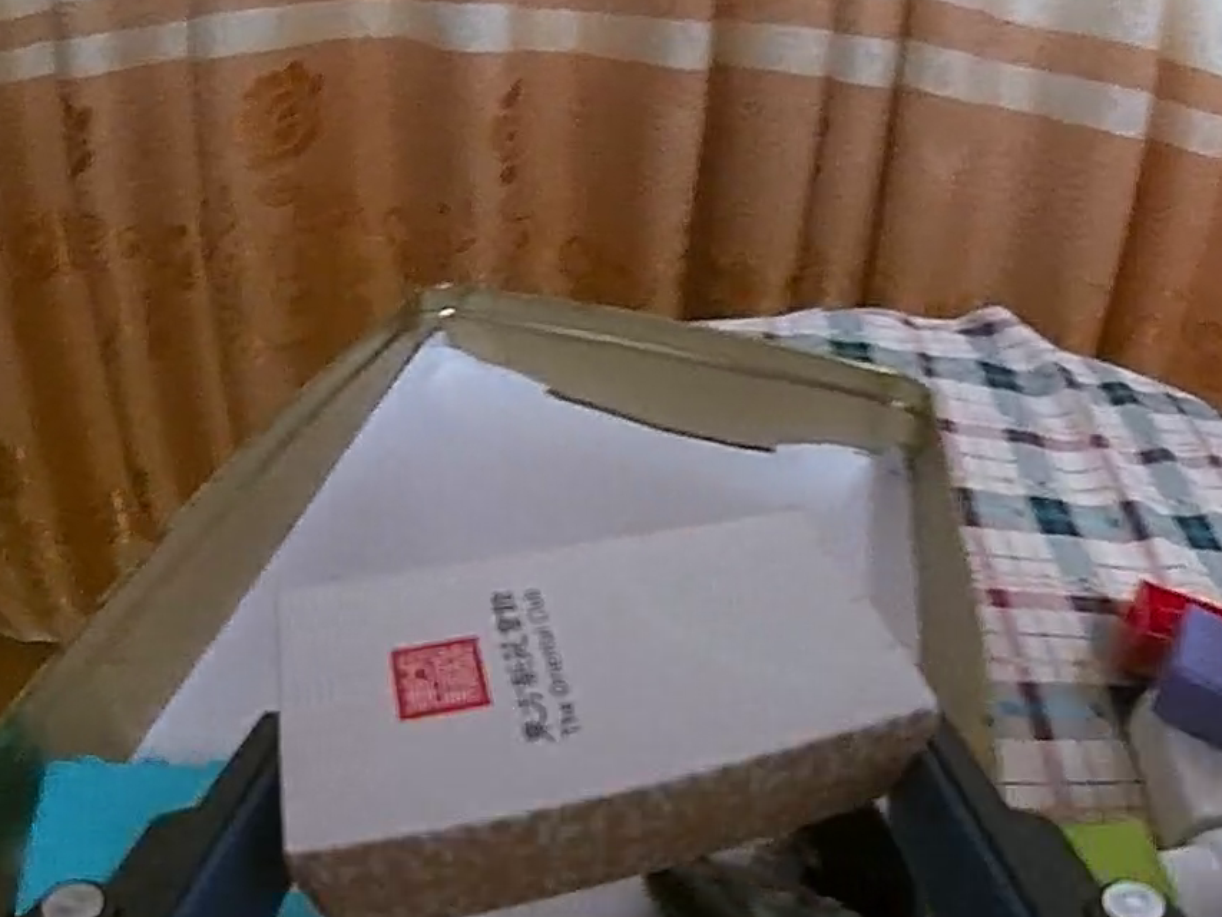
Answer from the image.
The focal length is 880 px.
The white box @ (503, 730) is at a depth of 9.5 centimetres.
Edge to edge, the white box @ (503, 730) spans 4.3 centimetres.
